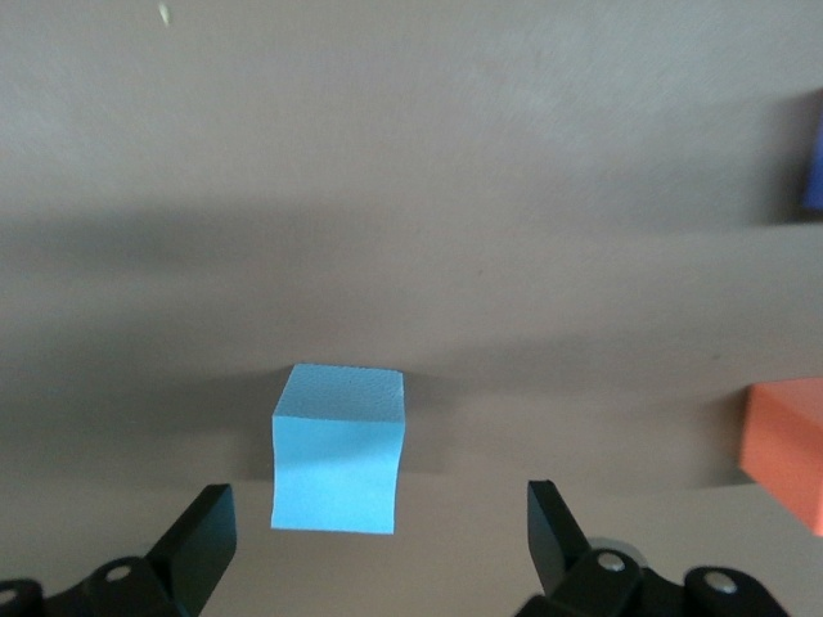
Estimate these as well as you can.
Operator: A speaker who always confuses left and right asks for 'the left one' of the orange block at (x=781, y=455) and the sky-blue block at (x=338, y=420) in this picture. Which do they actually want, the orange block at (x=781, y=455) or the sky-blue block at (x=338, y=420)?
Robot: the orange block
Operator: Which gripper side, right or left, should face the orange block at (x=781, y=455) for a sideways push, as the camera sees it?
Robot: right
